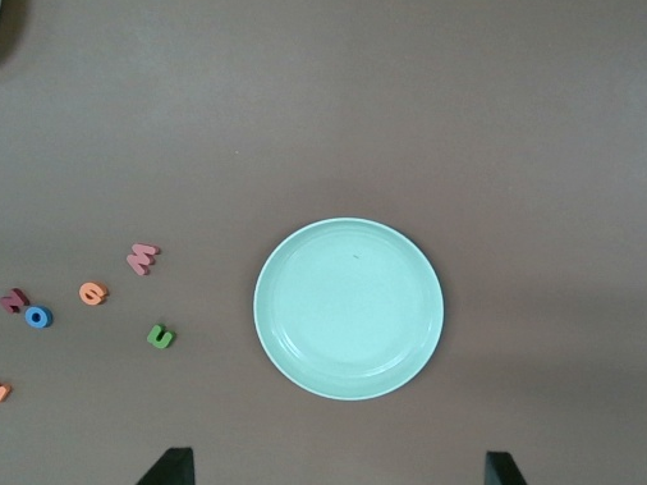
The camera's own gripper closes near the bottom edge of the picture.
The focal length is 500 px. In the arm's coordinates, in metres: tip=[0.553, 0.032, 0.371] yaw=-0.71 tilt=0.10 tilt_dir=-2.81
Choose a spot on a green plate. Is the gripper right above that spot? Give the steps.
Green plate: pixel (349, 306)
Spot straight below the gripper: (380, 268)
Error right in the picture ≈ -0.034 m
Error up in the picture ≈ -0.042 m
Picture right, in the arm's axes = (cos(yaw), sin(yaw)) = (cos(-0.71), sin(-0.71)) = (0.758, -0.652)
Picture up, in the arm's axes = (-sin(yaw), cos(yaw)) = (0.652, 0.758)
Move = error right × picture right + error up × picture up = -0.034 × (0.758, -0.652) + (-0.042) × (0.652, 0.758) = (-0.053, -0.010) m
Target = tip + move = (0.553, 0.032) + (-0.053, -0.010) = (0.500, 0.022) m
Length of the move = √((-0.053)² + (-0.010)²) = 0.054 m
Lined up (within 0.02 m)? 0.054 ≥ 0.02, so no
